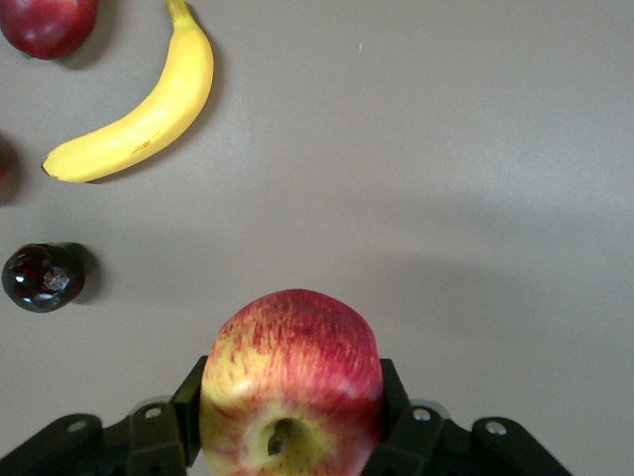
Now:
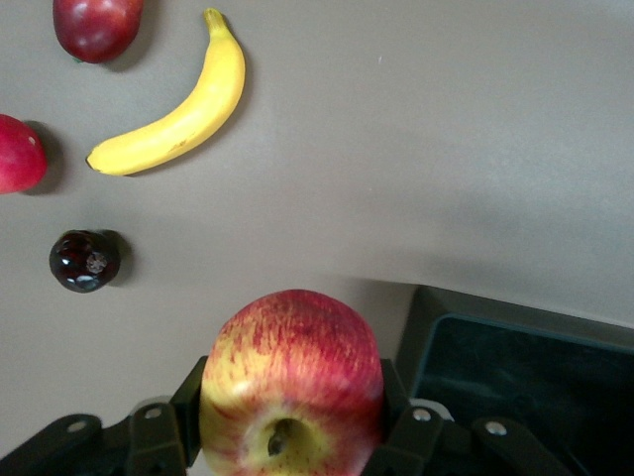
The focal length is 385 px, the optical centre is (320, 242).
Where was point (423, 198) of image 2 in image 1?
[414, 197]
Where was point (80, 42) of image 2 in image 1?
[28, 35]
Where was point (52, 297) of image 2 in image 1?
[13, 319]
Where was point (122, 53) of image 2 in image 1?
[78, 48]
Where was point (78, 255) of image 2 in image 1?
[34, 271]
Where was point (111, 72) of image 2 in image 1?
[68, 70]
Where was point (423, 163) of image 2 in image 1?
[412, 158]
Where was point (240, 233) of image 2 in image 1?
[215, 241]
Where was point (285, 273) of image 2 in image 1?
[267, 283]
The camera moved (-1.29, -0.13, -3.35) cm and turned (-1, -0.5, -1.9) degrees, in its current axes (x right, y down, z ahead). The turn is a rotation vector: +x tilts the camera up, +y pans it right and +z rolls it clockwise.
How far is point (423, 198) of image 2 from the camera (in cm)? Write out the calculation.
In image 1: (414, 197)
Lens distortion: small
Corrected for the turn = (414, 197) rotated by (1, 0.5, 1.9) degrees = (419, 193)
Disparity in y = 193 - 198 = -5 px, too small to triangulate
Depth by eye ≈ 38.9 cm
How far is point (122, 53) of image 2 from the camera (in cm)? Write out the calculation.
In image 1: (78, 48)
Lens distortion: small
Corrected for the turn = (78, 48) rotated by (1, 0.5, 1.9) degrees = (87, 33)
Disparity in x = 87 - 122 = -35 px
Pixels from centre = 87 - 320 = -233 px
Depth = (focal length * move right - pixels from centre * move ahead) / disparity = (385 * (-1.29) - (-233) * (-3.35)) / (-35) = (-496.65 - 780.55) / (-35) = -1277.2 / (-35) = 36.5 cm
